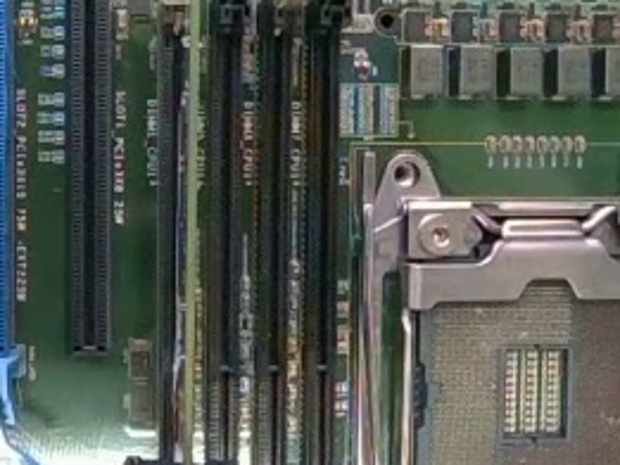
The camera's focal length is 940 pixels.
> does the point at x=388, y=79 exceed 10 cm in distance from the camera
yes
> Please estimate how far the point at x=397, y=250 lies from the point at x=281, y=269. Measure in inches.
It's about 1.0 in.
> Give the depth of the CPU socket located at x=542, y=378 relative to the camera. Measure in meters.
0.212 m or so.
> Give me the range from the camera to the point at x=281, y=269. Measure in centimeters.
Looks like 20.0 cm.
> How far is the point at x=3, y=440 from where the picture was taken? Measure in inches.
That's 7.3 in.
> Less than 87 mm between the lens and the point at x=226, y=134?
no
